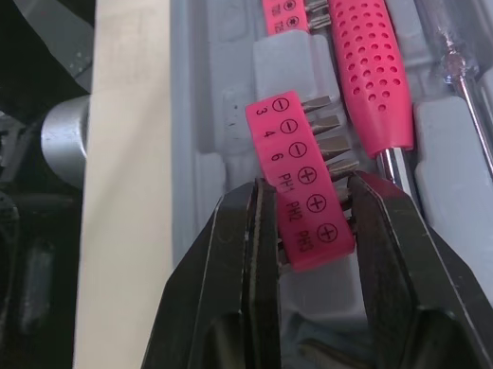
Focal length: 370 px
<question>how long is the thing, the pink bit strip at (298,162)
I need it in millimetres. Roughly is fine. Leave out the unit.</question>
<answer>48</answer>
<question>Grasp planning: width of the pink bit strip at (298,162)? I need it in millimetres. Roughly is fine. Leave out the unit.</question>
<answer>15</answer>
<question>Say which is nearer to the lens: the tool case at (218,44) or the pink bit strip at (298,162).</question>
<answer>pink bit strip</answer>
